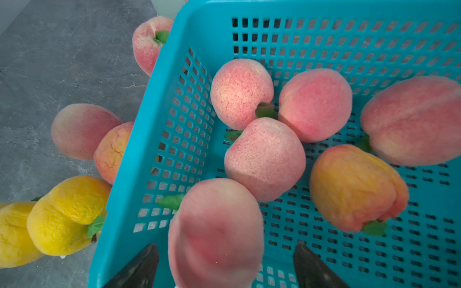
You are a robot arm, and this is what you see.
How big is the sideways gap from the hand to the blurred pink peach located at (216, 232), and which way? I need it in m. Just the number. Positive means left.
+0.006
